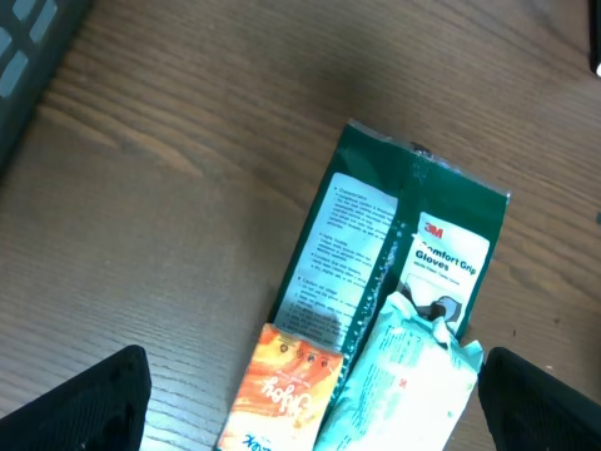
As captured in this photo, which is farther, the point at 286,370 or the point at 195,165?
the point at 195,165

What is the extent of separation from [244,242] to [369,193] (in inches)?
3.73

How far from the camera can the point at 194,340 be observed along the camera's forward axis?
0.879 feet

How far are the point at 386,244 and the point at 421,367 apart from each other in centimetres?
8.3

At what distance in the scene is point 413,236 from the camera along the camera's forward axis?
0.942 ft

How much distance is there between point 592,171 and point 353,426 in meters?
0.28

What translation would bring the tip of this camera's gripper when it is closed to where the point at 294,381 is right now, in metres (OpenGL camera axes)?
(-0.005, -0.056, -0.138)

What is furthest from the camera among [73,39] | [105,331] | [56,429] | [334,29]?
[334,29]

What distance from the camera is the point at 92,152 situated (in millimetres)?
274

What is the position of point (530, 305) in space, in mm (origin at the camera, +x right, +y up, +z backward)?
(177, -61, -306)

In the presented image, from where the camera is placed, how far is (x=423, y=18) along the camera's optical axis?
0.33 meters

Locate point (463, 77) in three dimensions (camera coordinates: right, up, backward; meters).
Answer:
(0.133, 0.121, -0.326)

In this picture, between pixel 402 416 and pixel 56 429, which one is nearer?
pixel 56 429

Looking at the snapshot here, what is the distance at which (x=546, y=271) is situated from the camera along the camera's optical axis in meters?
0.31

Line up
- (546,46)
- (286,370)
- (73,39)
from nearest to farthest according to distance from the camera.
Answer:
(286,370)
(73,39)
(546,46)

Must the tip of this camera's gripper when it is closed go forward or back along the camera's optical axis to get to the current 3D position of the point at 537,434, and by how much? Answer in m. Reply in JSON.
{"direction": "back", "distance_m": 0.023}

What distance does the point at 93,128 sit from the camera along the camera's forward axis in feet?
0.91

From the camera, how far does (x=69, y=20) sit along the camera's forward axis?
26.0 cm

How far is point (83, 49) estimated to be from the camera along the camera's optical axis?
0.28 metres

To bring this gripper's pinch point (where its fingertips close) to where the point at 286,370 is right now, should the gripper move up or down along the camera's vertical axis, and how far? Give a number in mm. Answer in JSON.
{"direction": "down", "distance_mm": 50}

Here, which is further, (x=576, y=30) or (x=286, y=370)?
(x=576, y=30)

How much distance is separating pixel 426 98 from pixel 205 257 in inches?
8.17

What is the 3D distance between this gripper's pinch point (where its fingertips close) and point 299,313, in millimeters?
177

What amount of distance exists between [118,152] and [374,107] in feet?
0.61

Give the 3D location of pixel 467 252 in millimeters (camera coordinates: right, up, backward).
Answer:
(123, -20, -294)

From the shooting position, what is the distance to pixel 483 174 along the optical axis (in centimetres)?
31.5

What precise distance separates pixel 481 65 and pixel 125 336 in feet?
1.11
